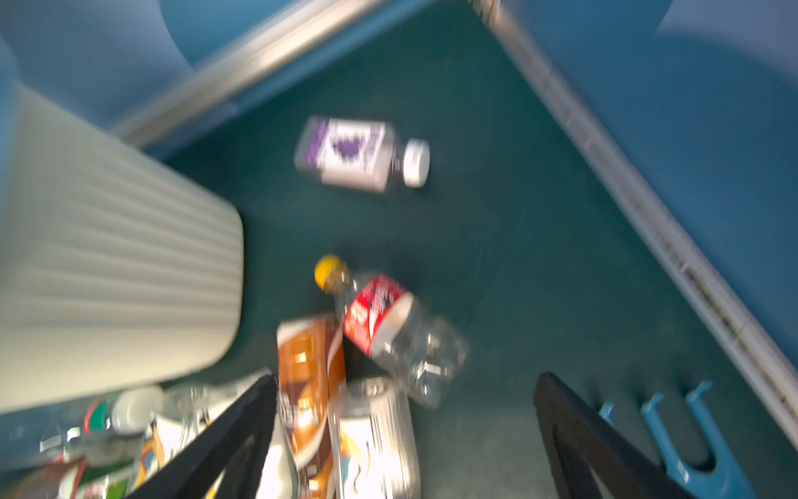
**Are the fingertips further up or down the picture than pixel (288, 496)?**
Up.

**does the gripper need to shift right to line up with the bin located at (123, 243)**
No.

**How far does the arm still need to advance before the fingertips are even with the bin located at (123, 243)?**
Approx. 5.4 inches.

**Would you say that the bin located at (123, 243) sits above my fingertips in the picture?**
Yes.

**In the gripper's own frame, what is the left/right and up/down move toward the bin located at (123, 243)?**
8.7 inches left, 0.9 inches down.

